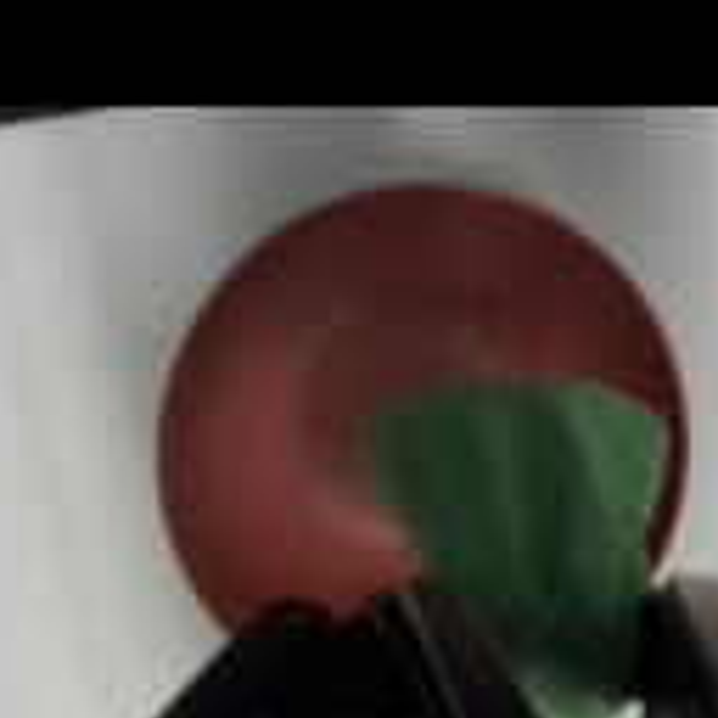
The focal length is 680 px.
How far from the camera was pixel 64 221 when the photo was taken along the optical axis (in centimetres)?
26.9

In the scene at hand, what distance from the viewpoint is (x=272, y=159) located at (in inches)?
10.79

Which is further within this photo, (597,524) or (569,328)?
(569,328)

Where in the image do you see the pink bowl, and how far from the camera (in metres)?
[311, 423], 0.267 metres

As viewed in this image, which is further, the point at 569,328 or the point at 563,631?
the point at 569,328

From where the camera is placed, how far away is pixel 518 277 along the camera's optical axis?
0.254 metres

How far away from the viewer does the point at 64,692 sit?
10.51 inches

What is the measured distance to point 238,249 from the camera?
27.3 cm

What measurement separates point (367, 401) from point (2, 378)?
140mm

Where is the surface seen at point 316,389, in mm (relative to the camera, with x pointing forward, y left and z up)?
(267, 16, -12)

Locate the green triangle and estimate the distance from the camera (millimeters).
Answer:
[518, 518], 125 millimeters

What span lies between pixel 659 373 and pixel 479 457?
12.3cm

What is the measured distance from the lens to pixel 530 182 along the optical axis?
0.281 m

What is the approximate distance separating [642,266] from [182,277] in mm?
184

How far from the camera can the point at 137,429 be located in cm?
27.0

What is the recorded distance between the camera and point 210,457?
0.776 ft

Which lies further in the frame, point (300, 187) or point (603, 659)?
point (300, 187)

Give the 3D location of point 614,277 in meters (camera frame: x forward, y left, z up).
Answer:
(0.225, -0.083, 0.026)

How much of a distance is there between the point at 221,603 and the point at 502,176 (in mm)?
194
